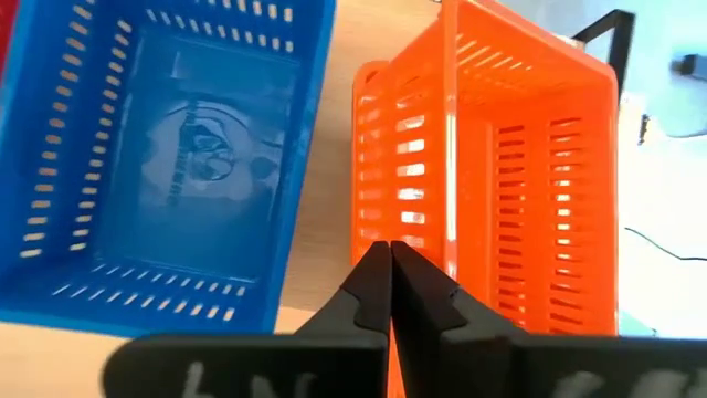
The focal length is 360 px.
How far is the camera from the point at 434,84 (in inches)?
4.60

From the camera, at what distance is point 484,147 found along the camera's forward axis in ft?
0.686

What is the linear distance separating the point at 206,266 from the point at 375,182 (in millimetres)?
104

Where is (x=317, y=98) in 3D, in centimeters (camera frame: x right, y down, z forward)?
(-1.4, -3.9, 14.2)

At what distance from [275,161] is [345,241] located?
0.206 ft

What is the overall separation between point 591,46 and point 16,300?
312 mm

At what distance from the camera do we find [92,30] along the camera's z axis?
158 mm

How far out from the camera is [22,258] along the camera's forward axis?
144 millimetres

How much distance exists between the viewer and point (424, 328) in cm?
6.7

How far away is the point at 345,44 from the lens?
21.4 cm

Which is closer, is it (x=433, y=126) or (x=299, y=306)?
(x=433, y=126)

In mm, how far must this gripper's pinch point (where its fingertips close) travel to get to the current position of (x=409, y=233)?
20

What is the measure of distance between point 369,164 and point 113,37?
0.139 m

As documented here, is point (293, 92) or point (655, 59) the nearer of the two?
point (293, 92)

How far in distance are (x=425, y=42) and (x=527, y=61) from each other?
57 mm

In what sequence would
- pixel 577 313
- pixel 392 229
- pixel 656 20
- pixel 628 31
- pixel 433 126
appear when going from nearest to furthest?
1. pixel 433 126
2. pixel 392 229
3. pixel 577 313
4. pixel 628 31
5. pixel 656 20

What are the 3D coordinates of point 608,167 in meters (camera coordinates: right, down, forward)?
(0.113, -0.013, 0.155)

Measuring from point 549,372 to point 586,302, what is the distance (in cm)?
15.9

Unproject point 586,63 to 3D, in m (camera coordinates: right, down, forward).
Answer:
(0.098, -0.056, 0.147)

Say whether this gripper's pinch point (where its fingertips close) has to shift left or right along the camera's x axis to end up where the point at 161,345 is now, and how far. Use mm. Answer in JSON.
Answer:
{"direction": "left", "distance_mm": 29}

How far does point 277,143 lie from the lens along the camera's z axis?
0.633 feet

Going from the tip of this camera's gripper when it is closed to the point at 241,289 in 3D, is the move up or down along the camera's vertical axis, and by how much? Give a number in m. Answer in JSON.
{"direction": "down", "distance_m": 0.029}

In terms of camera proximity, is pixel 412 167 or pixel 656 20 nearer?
pixel 412 167

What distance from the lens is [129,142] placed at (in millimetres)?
186

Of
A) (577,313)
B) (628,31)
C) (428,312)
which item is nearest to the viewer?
(428,312)

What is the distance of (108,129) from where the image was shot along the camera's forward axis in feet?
0.588

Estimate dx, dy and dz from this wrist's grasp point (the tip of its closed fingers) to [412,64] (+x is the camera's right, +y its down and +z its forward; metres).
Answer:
(0.011, -0.067, 0.021)
